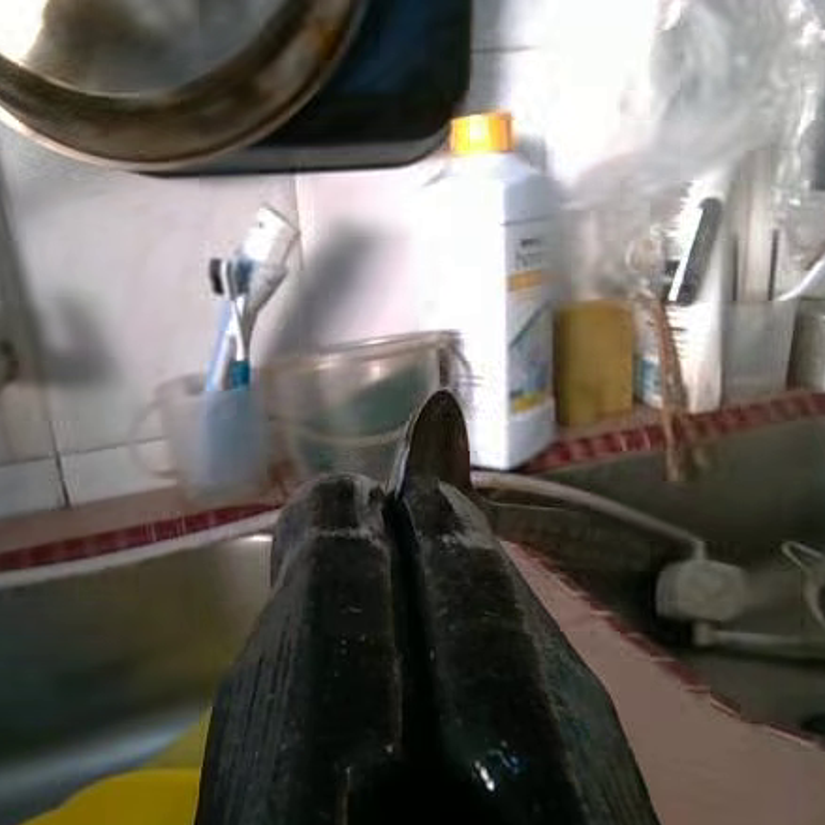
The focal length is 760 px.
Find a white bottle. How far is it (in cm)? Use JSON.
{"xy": [493, 207], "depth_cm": 45.9}
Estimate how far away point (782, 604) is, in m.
0.551
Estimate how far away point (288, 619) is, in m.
0.065
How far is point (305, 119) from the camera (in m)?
0.470
